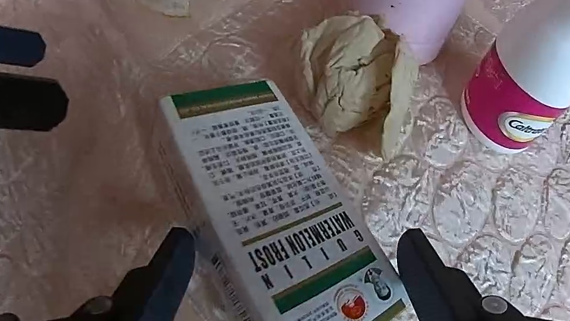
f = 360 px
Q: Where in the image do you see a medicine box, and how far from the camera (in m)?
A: (x=280, y=227), 0.112 m
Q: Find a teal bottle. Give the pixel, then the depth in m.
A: No teal bottle in this image
